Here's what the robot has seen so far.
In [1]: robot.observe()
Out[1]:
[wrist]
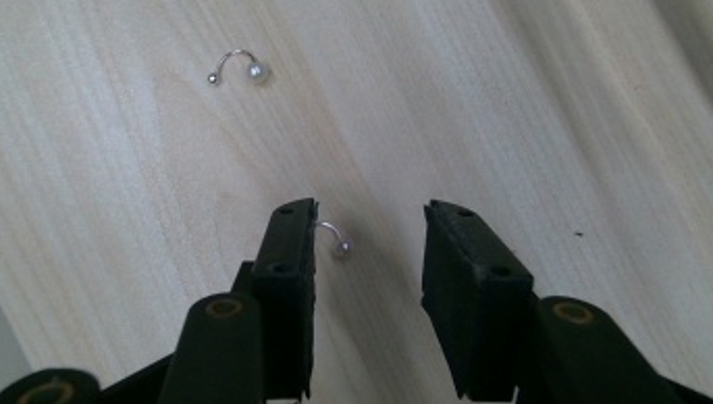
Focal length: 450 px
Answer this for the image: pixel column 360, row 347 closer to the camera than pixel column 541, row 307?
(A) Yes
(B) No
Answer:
(B) No
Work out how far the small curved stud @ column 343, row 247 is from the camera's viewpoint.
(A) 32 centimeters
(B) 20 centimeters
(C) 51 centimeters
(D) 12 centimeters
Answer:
(D) 12 centimeters
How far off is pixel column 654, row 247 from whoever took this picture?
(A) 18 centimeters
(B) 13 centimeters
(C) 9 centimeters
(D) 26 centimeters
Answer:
(B) 13 centimeters
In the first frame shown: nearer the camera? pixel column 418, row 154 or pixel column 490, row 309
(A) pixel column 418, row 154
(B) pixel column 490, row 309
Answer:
(B) pixel column 490, row 309
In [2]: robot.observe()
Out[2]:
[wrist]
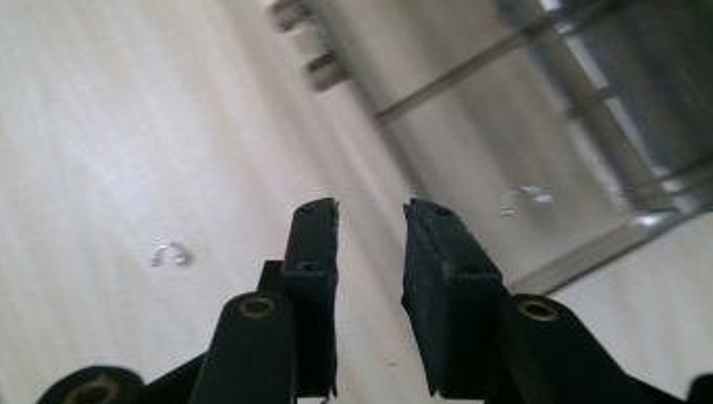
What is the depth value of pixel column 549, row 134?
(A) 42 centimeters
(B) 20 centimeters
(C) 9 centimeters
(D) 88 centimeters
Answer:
(B) 20 centimeters
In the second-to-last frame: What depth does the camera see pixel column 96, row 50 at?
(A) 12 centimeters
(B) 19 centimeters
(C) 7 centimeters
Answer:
(A) 12 centimeters
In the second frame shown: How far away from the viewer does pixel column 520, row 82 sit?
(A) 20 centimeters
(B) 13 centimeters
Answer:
(A) 20 centimeters
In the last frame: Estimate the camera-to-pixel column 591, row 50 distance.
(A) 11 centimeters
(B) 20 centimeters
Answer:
(B) 20 centimeters
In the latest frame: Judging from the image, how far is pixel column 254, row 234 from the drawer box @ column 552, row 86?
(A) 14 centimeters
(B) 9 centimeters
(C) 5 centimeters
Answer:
(A) 14 centimeters
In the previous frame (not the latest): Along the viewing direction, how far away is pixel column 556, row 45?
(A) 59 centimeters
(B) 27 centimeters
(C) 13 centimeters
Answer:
(C) 13 centimeters
